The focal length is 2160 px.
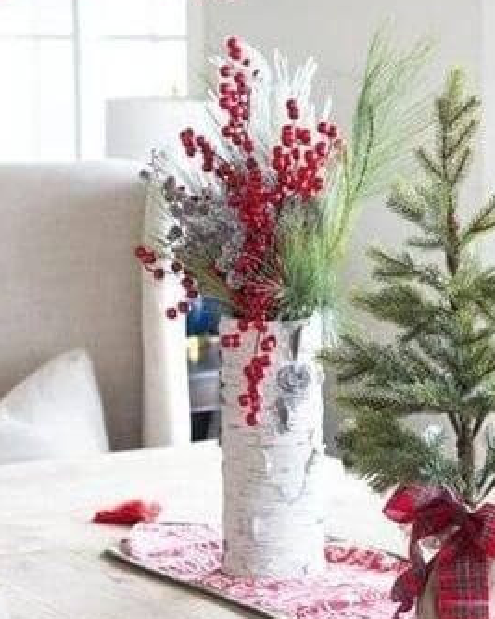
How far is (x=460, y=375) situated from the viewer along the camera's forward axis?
2.34m

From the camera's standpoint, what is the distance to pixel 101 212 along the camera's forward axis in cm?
448

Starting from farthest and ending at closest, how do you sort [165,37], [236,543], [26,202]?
[165,37], [26,202], [236,543]

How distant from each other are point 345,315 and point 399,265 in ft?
1.22

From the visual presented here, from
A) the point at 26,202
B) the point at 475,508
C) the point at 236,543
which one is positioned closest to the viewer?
the point at 475,508

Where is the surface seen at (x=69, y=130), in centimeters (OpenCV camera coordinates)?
(-55, -56, 678)

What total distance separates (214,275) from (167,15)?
3681 mm

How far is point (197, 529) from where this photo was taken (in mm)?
3024

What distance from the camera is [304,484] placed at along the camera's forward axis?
2721mm

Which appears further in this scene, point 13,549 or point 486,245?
point 486,245

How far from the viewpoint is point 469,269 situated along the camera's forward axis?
237 centimetres

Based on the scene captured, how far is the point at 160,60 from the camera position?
20.7 feet

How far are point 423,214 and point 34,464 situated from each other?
1.33 metres

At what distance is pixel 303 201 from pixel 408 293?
34 cm

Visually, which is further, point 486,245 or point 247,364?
point 486,245

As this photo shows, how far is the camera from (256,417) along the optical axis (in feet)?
8.78

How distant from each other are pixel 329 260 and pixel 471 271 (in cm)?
36

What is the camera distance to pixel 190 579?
2748 mm

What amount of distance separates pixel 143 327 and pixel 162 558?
1.55m

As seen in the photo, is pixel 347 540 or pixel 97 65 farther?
pixel 97 65

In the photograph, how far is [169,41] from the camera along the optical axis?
628 cm

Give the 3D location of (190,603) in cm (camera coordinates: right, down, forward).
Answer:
(-7, 36, 266)

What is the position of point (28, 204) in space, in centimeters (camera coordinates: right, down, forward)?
(-45, -22, 448)
